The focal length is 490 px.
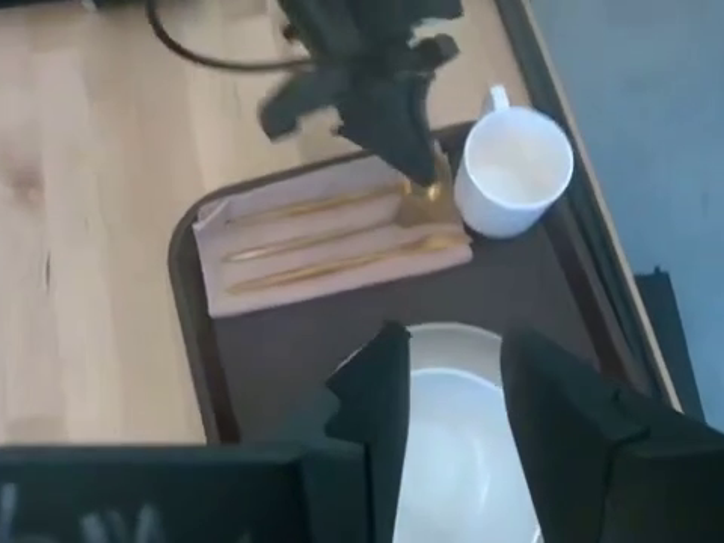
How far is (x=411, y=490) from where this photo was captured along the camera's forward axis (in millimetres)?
372

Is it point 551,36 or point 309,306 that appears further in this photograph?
point 551,36

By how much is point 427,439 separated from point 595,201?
10.49 inches

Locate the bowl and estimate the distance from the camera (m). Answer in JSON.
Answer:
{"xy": [448, 406], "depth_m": 0.369}

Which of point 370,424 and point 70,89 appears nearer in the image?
point 370,424

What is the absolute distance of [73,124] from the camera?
490mm

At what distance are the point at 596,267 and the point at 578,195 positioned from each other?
0.231 feet

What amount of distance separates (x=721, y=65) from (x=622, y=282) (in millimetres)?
1594

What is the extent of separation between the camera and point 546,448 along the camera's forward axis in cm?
7.6

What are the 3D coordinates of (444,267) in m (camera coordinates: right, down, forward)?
(0.076, -0.004, 0.439)

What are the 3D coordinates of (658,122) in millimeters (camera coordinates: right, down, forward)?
(930, -467, 1428)

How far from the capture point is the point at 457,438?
1.229 ft

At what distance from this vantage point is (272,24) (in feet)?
1.693

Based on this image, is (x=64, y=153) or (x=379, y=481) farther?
(x=64, y=153)

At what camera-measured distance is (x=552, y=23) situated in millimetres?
1554

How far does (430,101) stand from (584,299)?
24.6 cm

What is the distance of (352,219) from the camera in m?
0.452

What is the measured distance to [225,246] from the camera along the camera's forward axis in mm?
444
